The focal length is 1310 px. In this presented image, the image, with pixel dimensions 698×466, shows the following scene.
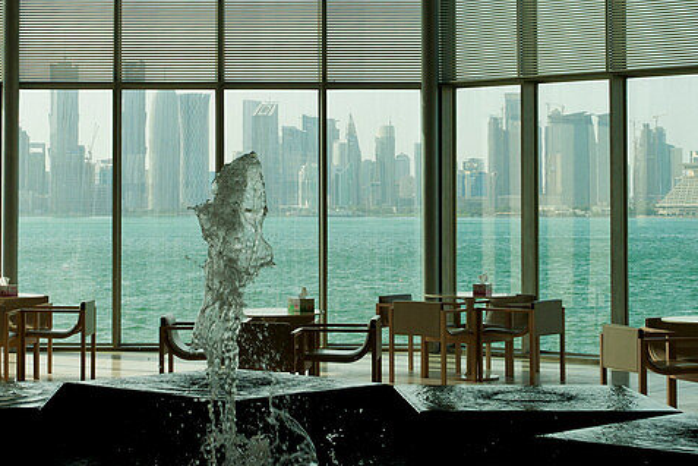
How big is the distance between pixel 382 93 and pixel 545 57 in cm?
136

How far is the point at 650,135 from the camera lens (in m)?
10.4

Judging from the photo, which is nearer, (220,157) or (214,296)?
(214,296)

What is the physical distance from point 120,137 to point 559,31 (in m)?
3.67

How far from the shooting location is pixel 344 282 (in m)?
27.8

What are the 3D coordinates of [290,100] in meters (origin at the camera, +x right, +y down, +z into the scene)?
(-0.49, -1.11, 10.94)

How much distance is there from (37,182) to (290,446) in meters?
6.07

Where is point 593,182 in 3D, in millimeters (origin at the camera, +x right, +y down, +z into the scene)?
(1927, -409, 10607)

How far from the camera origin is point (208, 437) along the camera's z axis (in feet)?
16.8

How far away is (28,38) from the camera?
34.8ft

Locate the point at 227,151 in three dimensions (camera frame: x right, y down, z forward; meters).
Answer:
(-1.02, -0.68, 10.92)

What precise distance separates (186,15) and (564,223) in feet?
11.5

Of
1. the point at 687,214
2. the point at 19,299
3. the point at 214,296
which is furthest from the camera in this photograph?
the point at 687,214

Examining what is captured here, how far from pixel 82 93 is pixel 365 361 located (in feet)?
10.7

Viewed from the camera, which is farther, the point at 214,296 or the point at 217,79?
the point at 217,79

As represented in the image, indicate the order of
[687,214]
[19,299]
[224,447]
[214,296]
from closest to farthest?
[224,447]
[214,296]
[19,299]
[687,214]

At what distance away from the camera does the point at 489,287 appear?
9827 millimetres

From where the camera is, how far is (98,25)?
35.0 ft

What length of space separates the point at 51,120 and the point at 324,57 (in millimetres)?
2337

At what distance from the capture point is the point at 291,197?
11222 mm

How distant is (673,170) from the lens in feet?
33.9

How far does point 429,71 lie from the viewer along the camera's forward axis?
10.8m

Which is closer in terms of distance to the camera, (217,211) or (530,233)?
(217,211)
